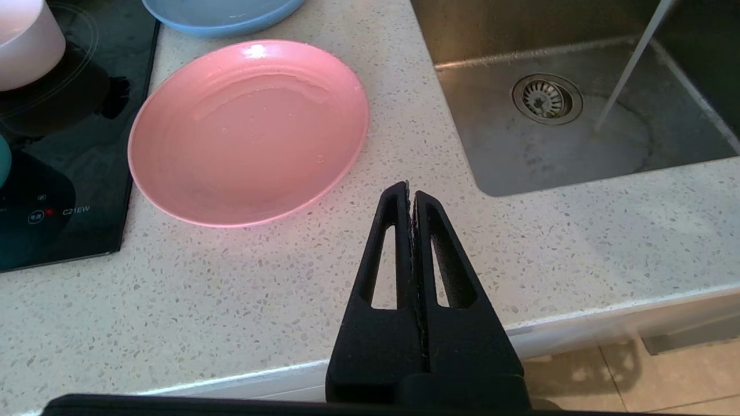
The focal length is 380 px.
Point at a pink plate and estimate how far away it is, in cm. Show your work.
Pixel: (248, 130)
Opposite edges: (132, 172), (366, 94)
Apparent size = √((366 - 132)² + (172 - 94)²) = 247 px
Physical size ≈ 20.6 cm
Depth = focal length · physical size / apparent size = 380 · 20.6 / 247 = 31.7 cm
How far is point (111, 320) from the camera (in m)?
0.27
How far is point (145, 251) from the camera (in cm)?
29.8
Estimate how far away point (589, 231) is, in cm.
28.5
